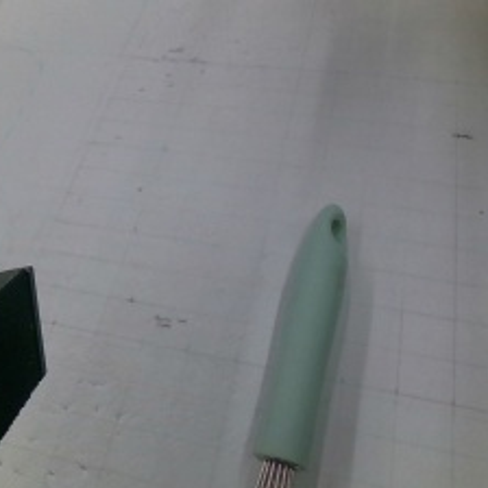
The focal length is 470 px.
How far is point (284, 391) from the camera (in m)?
0.19
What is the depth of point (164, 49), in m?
0.33
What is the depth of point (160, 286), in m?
0.24
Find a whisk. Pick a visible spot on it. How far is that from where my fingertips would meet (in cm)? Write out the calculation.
Where the fingertips would meet: pixel (260, 292), depth: about 11.4 cm
Whisk: pixel (314, 288), depth: about 21.0 cm
Forward = object depth - fingertip depth = 21.0 - 11.4 = 9.6 cm
Right of the fingertips: about 3.2 cm
Down from the fingertips: about 0.5 cm
Distance = sqrt(forward^2 + right^2 + down^2) = sqrt(9.6^2 + 3.2^2 + 0.5^2) = 10.1 cm
